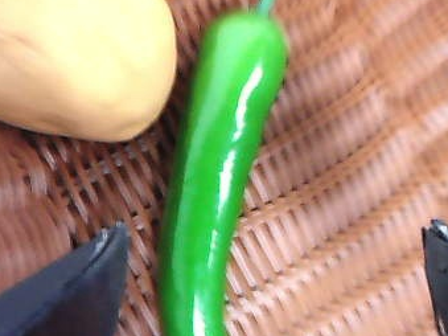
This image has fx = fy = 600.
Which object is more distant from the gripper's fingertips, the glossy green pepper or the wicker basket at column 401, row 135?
The wicker basket.
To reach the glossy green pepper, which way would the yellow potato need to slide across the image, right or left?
Right.
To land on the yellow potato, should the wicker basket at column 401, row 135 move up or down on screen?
Up.
